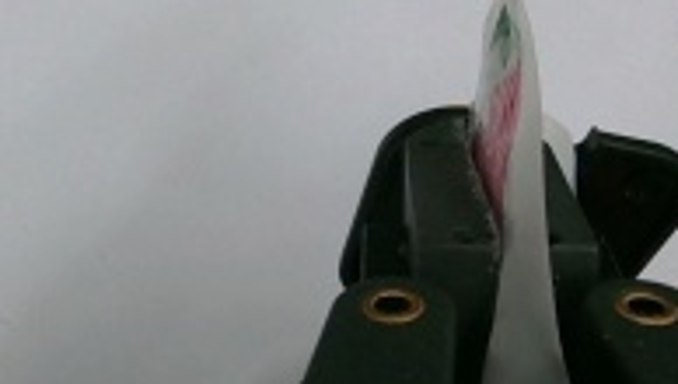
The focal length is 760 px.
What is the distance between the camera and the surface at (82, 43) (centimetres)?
33.6 cm

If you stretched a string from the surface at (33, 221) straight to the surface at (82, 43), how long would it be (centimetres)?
8.5 cm

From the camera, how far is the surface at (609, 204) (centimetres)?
16.5 cm

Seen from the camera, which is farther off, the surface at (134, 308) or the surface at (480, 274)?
the surface at (134, 308)

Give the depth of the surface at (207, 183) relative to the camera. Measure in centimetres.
31.6 cm

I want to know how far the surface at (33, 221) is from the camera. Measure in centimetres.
29.8 cm

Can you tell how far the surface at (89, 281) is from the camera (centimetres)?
29.1 cm

